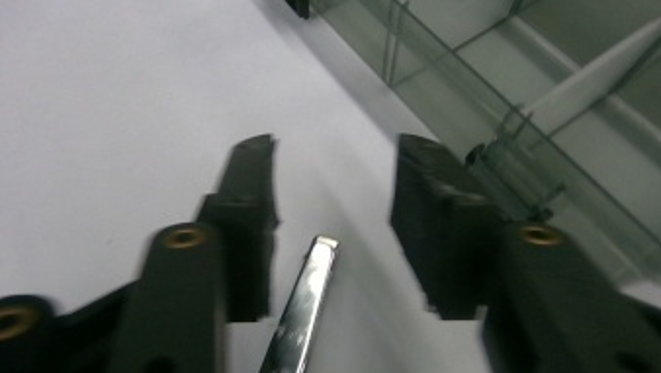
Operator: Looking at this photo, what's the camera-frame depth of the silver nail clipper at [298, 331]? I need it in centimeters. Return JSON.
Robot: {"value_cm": 12.3}
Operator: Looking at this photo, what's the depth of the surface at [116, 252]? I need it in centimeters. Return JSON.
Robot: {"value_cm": 13.8}
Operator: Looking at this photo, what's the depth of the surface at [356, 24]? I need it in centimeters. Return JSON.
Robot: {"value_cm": 15.3}
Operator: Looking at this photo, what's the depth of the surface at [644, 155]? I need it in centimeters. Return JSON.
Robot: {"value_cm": 15.0}
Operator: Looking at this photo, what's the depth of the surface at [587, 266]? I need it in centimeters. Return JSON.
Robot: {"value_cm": 6.9}
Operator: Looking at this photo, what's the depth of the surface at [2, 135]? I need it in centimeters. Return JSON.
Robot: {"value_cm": 15.9}
